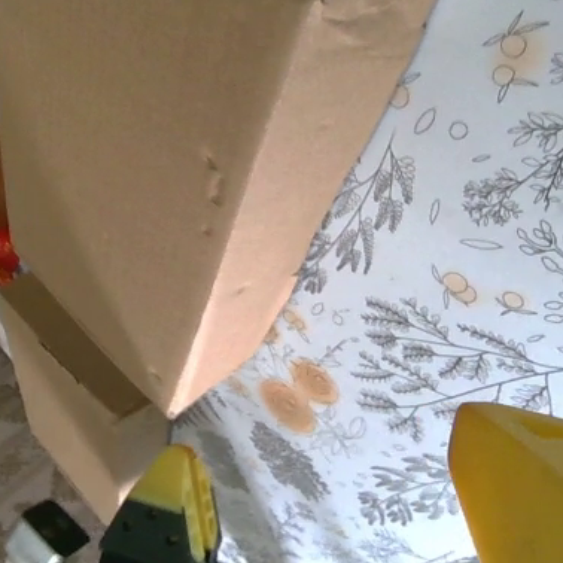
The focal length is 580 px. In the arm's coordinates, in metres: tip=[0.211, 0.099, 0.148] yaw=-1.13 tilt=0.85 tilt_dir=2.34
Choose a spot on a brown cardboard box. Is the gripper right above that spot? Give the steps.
Brown cardboard box: pixel (204, 20)
Going straight down, the gripper lands at: (546, 128)
Offset right in the picture ~ -0.078 m
Offset up in the picture ~ 0.027 m
Picture right, in the arm's axes = (cos(yaw), sin(yaw)) = (cos(-1.13), sin(-1.13)) = (0.427, -0.904)
Picture up, in the arm's axes = (-sin(yaw), cos(yaw)) = (0.904, 0.427)
Move = offset right * picture right + offset up * picture up = -0.078 * (0.427, -0.904) + 0.027 * (0.904, 0.427) = (-0.009, 0.082) m
Goal = tip + move = (0.211, 0.099) + (-0.009, 0.082) = (0.202, 0.181) m
Distance to move = sqrt((-0.009)**2 + 0.082**2) = 0.082 m
Lined up (within 0.02 m)? 0.082 >= 0.02, so no
